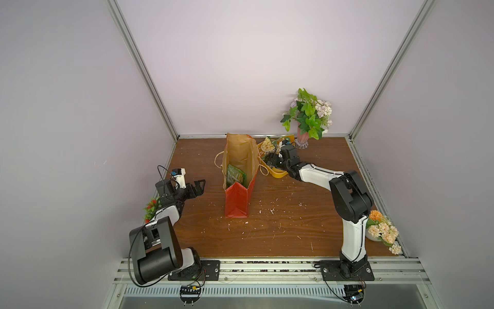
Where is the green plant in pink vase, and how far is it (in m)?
(311, 114), 0.903 m
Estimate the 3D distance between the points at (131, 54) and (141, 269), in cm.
87.1
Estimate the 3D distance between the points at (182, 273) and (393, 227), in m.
0.823
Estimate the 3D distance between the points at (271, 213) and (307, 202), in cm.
19.7
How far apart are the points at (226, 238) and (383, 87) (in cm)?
107.8
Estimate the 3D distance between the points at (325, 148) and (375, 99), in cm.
37.5
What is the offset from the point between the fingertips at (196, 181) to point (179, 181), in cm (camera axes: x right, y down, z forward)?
-4.4, -1.7, -10.2
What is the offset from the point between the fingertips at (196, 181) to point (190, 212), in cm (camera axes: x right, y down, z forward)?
-3.4, 15.2, 1.3
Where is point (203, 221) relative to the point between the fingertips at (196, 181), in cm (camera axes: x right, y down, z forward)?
4.1, 18.3, -3.1
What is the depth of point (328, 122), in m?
0.983
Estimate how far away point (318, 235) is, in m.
0.842
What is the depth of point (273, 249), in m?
0.804
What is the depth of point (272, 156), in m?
0.918
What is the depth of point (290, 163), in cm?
79.0
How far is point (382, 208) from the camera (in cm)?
95.6
